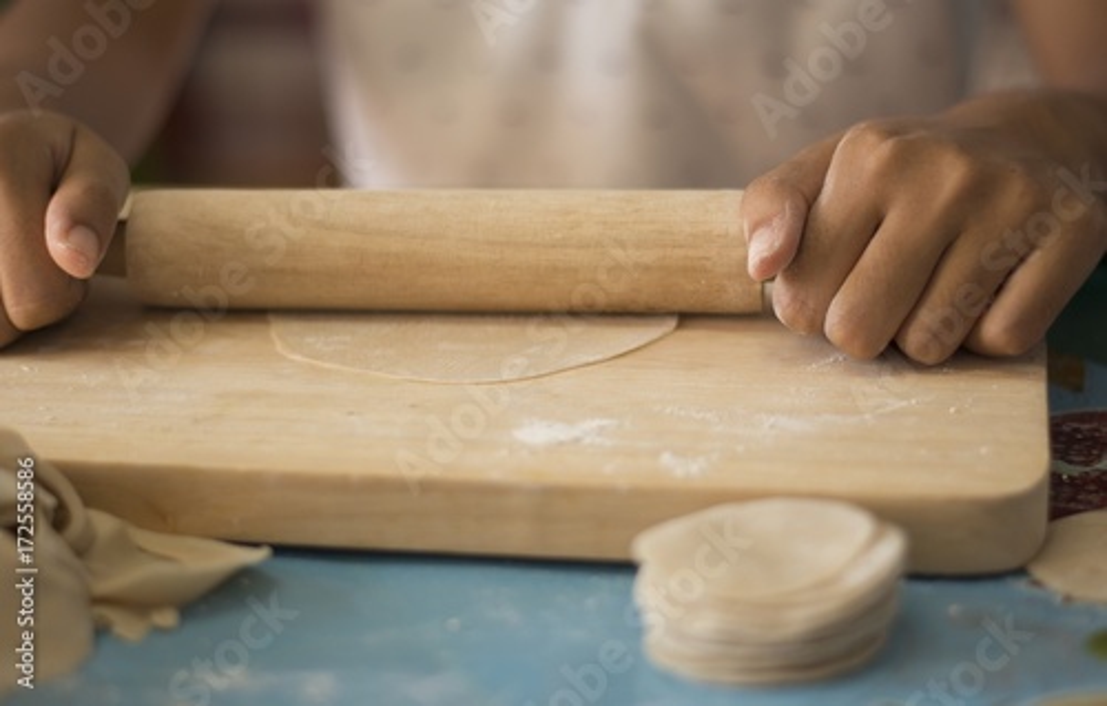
The bigger of the two, the stack of dough wrapper or the flattened dough at (461, 344), is the flattened dough.
The picture puts the wooden rolling pin at (439, 248) at a depth of 74.0 centimetres.
The scene depth at the stack of dough wrapper is 55.5 centimetres.
